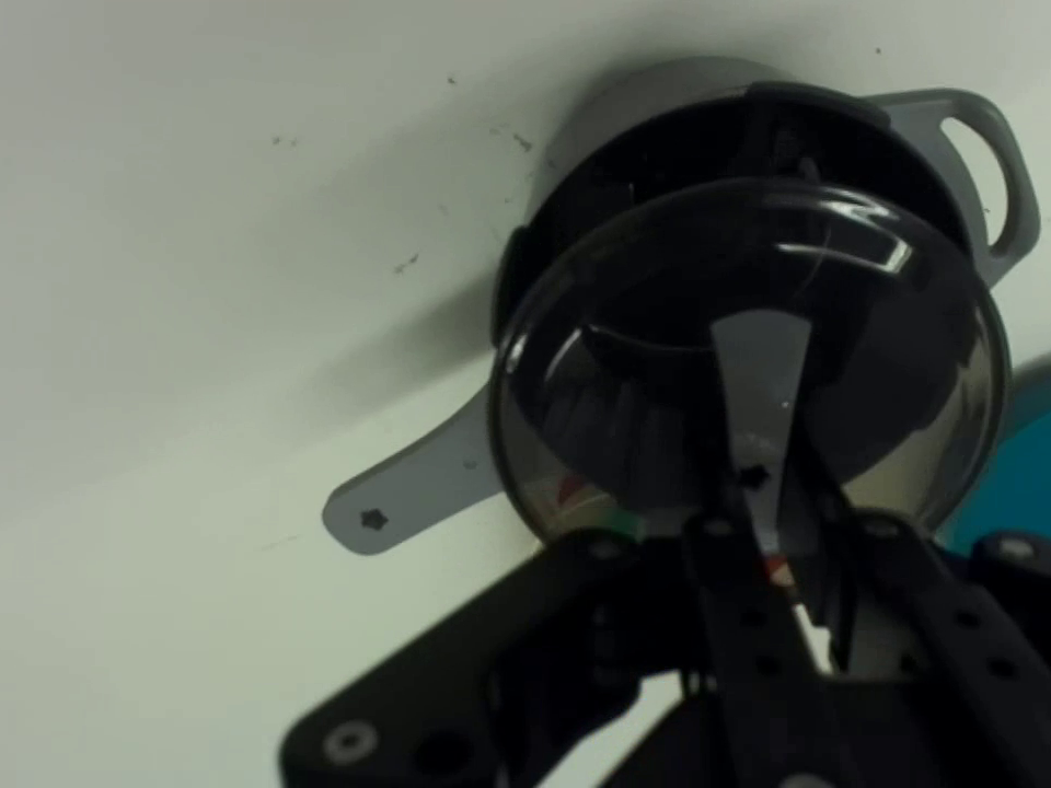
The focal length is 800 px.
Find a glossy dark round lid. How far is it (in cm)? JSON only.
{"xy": [611, 444], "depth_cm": 18.0}
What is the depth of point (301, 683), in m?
0.359
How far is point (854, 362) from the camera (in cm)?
16.9
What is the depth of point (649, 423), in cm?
17.6
